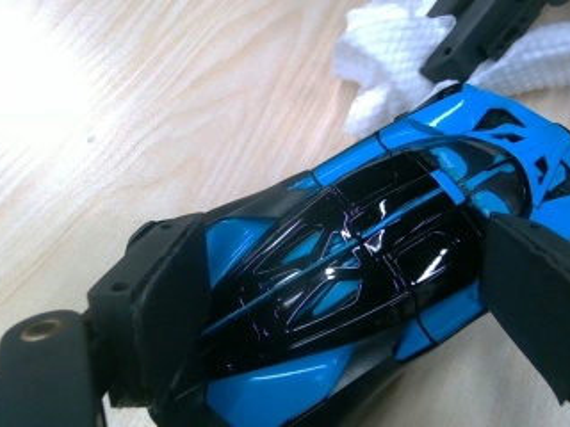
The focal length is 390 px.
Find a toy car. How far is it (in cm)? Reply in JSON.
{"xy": [342, 251], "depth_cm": 9.7}
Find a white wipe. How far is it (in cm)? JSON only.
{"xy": [390, 40], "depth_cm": 14.0}
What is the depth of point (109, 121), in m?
0.16
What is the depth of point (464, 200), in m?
0.10
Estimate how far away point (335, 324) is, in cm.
9.2
